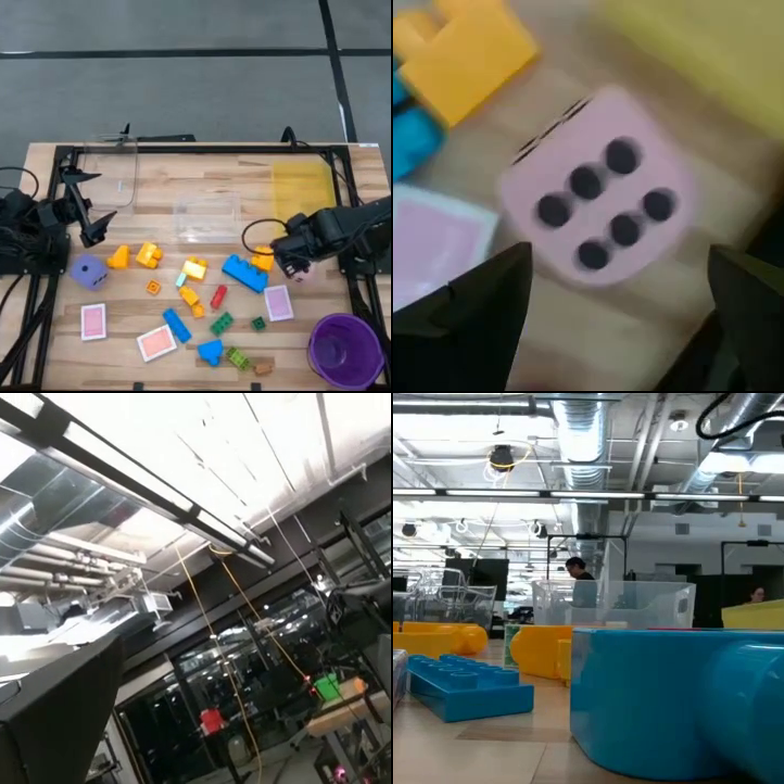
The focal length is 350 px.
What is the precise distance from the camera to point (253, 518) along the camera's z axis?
4975 mm

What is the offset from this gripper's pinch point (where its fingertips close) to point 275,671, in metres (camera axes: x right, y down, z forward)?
(1.115, 1.155, 4.779)

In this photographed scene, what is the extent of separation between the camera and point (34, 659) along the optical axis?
15.528 ft

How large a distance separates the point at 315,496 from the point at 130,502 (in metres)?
3.523

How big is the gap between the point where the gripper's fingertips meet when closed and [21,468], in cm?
208.5

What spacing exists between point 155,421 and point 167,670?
148.26 inches

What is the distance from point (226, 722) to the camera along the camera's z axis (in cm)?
482.3

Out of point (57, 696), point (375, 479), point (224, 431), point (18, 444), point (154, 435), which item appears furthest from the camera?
point (375, 479)

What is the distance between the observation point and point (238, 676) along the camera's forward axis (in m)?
5.087

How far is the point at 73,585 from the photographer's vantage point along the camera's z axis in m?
4.244

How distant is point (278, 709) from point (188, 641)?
5.544 feet

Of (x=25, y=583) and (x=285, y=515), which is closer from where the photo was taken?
(x=25, y=583)

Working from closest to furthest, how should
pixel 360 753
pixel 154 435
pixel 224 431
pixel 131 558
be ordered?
pixel 360 753
pixel 154 435
pixel 224 431
pixel 131 558

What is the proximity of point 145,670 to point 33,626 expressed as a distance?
7.159 ft

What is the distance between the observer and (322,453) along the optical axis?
4244mm

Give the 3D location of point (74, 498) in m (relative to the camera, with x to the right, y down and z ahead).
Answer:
(-0.745, -0.554, 2.241)

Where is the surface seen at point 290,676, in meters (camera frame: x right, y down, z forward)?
(1.326, 1.217, 4.788)

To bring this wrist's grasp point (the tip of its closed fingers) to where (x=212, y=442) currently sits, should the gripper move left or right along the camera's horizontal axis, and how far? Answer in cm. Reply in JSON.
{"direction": "right", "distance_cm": 14.6}

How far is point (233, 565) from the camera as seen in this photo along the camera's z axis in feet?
18.096

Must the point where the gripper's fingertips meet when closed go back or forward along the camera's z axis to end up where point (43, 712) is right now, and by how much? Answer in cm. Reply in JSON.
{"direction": "back", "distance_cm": 3.9}

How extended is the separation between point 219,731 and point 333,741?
311.2 cm

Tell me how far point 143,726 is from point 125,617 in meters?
1.746

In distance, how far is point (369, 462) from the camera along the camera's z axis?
4831 millimetres

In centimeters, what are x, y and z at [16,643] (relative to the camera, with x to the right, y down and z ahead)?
(-200.3, 62.0, 410.0)

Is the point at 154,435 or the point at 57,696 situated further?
the point at 154,435

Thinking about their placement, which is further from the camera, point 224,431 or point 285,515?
point 285,515

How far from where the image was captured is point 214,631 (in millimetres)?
5394
